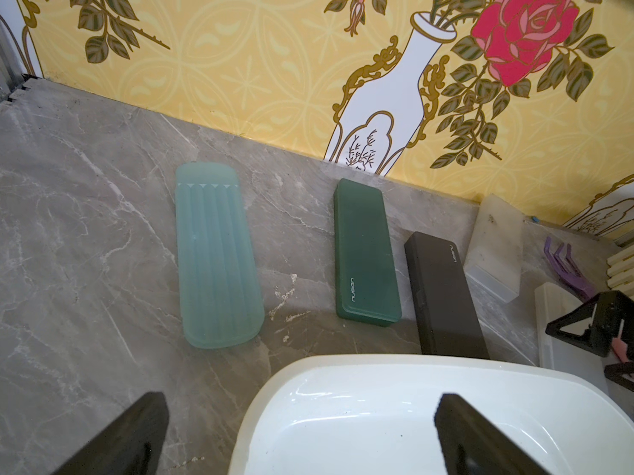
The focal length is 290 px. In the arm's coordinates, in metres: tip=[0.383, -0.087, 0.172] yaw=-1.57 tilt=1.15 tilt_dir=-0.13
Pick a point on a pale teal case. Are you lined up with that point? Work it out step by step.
Pale teal case: pixel (216, 256)
Going straight down, the gripper lands at: (254, 440)
Offset right in the image ≈ -0.044 m
Offset up in the image ≈ 0.165 m
Image right, in the arm's axes = (cos(yaw), sin(yaw)) = (cos(-1.57), sin(-1.57)) = (0.001, -1.000)
Image up, in the arm's axes = (-sin(yaw), cos(yaw)) = (1.000, 0.001)
Move = offset right × image right + offset up × image up = -0.044 × (0.001, -1.000) + 0.165 × (1.000, 0.001) = (0.165, 0.044) m
Goal = tip + move = (0.383, -0.087) + (0.165, 0.044) = (0.548, -0.043) m
Distance to move = √(0.165² + 0.044²) = 0.171 m
Lined up (within 0.02 m)? 0.171 ≥ 0.02, so no
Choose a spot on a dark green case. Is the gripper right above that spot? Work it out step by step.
Dark green case: pixel (365, 254)
Going straight down, the gripper lands at: (254, 440)
Offset right in the image ≈ 0.128 m
Offset up in the image ≈ 0.190 m
Image right, in the arm's axes = (cos(yaw), sin(yaw)) = (cos(-1.57), sin(-1.57)) = (0.001, -1.000)
Image up, in the arm's axes = (-sin(yaw), cos(yaw)) = (1.000, 0.001)
Move = offset right × image right + offset up × image up = 0.128 × (0.001, -1.000) + 0.190 × (1.000, 0.001) = (0.190, -0.128) m
Goal = tip + move = (0.383, -0.087) + (0.190, -0.128) = (0.573, -0.215) m
Distance to move = √(0.190² + (-0.128)²) = 0.229 m
Lined up (within 0.02 m)? 0.229 ≥ 0.02, so no
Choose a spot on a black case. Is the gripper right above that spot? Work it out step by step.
Black case: pixel (445, 296)
Going straight down, the gripper lands at: (254, 440)
Offset right in the image ≈ 0.229 m
Offset up in the image ≈ 0.151 m
Image right, in the arm's axes = (cos(yaw), sin(yaw)) = (cos(-1.57), sin(-1.57)) = (0.001, -1.000)
Image up, in the arm's axes = (-sin(yaw), cos(yaw)) = (1.000, 0.001)
Move = offset right × image right + offset up × image up = 0.229 × (0.001, -1.000) + 0.151 × (1.000, 0.001) = (0.151, -0.229) m
Goal = tip + move = (0.383, -0.087) + (0.151, -0.229) = (0.534, -0.316) m
Distance to move = √(0.151² + (-0.229)²) = 0.274 m
Lined up (within 0.02 m)? 0.274 ≥ 0.02, so no
